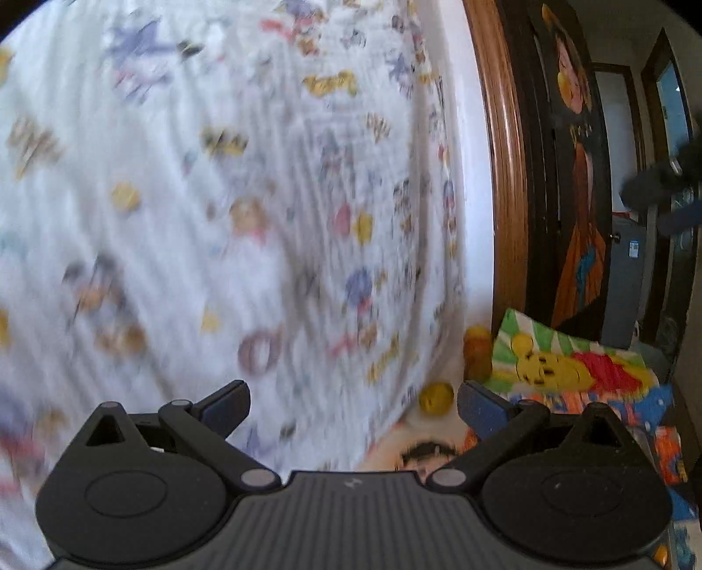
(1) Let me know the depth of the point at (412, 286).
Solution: 15 inches
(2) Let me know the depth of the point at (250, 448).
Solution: 9 inches
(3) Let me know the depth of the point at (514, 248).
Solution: 25 inches
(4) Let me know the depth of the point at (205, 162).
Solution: 7 inches
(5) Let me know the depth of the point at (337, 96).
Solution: 10 inches
